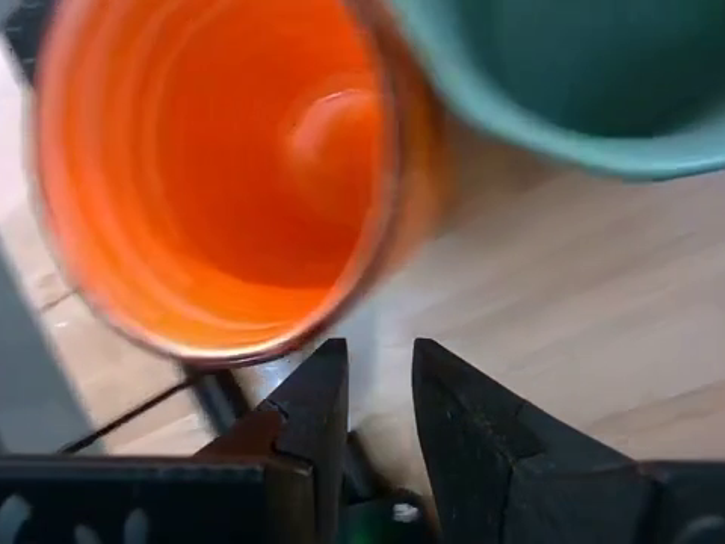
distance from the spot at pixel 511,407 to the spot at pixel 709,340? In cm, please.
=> 17.0
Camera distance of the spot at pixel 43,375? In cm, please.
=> 154.8
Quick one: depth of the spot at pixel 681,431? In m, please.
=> 0.208
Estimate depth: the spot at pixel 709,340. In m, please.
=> 0.198
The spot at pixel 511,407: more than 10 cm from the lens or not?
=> Nope
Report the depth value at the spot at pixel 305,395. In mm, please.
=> 76
